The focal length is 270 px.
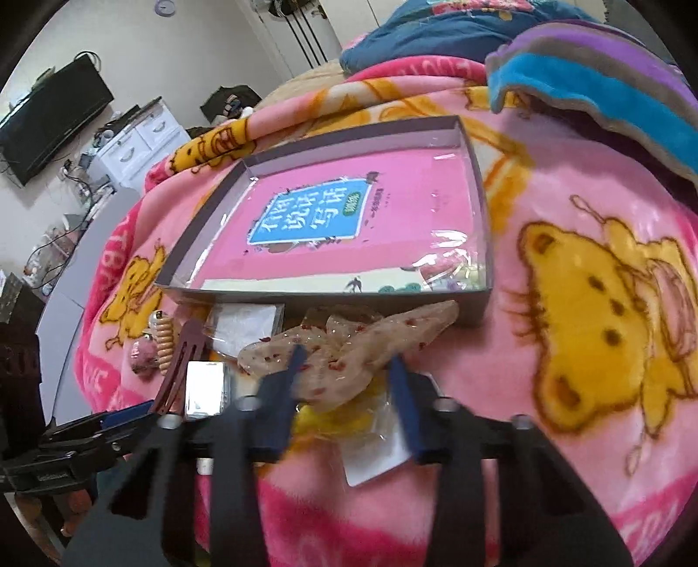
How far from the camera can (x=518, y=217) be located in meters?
0.179

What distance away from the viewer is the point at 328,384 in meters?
0.103

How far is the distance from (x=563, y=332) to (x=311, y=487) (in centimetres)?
17.5

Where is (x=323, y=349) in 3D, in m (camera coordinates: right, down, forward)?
(-0.011, 0.028, 0.121)

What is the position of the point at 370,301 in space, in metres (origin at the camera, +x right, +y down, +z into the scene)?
(0.012, 0.007, 0.145)

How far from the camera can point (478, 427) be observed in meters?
0.067

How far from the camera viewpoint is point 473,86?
0.317 m

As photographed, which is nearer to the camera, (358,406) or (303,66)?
(358,406)

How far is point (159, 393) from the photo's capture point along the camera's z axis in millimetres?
158

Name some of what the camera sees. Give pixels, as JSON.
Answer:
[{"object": "striped blanket", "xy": [589, 87]}]

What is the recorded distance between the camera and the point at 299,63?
2353 mm

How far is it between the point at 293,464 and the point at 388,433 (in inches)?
2.65

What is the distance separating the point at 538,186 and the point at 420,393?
0.727 ft

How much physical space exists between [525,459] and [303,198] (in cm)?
28.9

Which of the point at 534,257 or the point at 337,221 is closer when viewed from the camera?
the point at 534,257

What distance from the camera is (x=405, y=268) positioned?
18.5 centimetres

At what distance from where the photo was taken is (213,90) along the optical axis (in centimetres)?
168.1

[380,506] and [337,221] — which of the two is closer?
[380,506]
